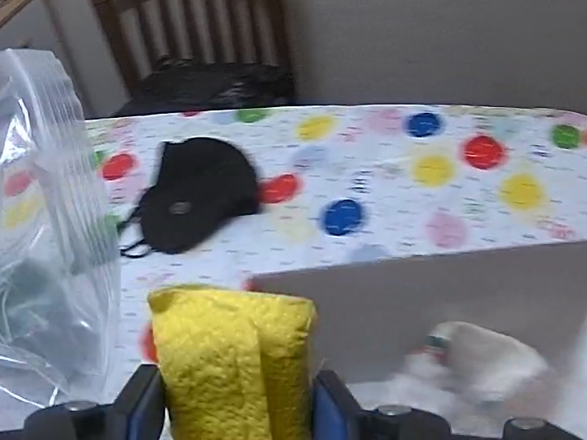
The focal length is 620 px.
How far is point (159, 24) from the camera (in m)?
1.310
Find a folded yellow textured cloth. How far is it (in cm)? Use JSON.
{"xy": [241, 403], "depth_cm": 12.8}
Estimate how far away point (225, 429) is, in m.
0.131
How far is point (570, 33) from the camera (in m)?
1.138
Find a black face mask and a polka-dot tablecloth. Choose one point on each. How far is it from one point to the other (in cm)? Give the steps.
Black face mask: at (194, 191), depth ~ 54.6 cm
Polka-dot tablecloth: at (460, 180), depth ~ 51.2 cm
Offset across the image ~ 23.2 cm
Depth offset = 54.6 - 51.2 = 3.4 cm
Straight-line distance = sqrt(offset across the image**2 + depth offset**2) = sqrt(23.2**2 + 3.4**2) = 23.4 cm
